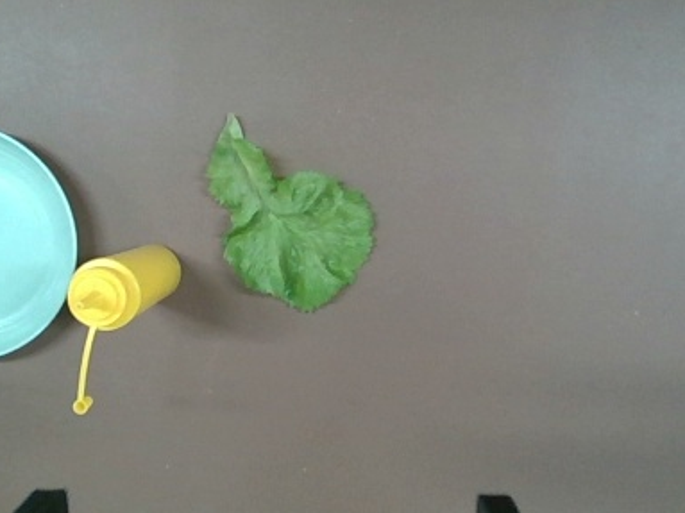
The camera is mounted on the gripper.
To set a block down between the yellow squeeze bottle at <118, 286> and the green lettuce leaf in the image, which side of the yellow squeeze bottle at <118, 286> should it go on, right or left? right
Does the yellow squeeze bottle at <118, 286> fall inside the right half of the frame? no
